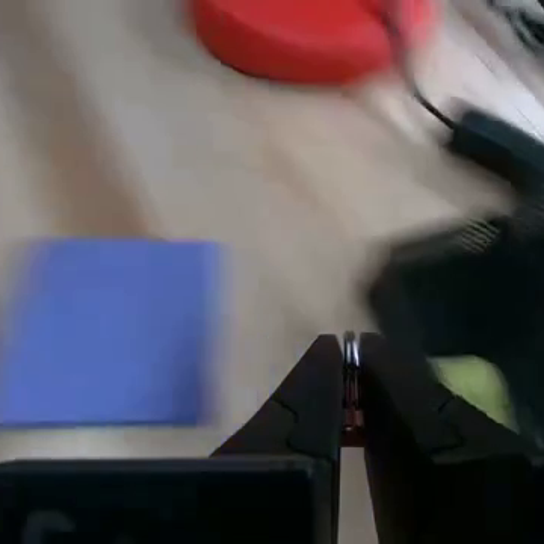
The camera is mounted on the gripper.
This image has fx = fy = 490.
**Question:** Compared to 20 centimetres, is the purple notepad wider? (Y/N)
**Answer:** N

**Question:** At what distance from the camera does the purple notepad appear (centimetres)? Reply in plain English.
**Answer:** Maybe 18.4 centimetres.

